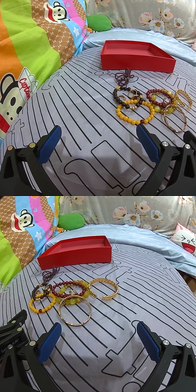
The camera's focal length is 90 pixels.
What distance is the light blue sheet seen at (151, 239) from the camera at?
49.8 centimetres
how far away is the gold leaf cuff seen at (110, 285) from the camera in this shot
20.1 centimetres
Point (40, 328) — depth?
13.3 centimetres
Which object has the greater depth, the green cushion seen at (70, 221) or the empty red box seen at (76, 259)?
the green cushion
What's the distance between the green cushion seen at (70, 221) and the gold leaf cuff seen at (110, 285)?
107.6 centimetres
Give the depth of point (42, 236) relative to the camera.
43.6 centimetres
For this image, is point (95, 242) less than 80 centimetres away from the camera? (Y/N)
Y
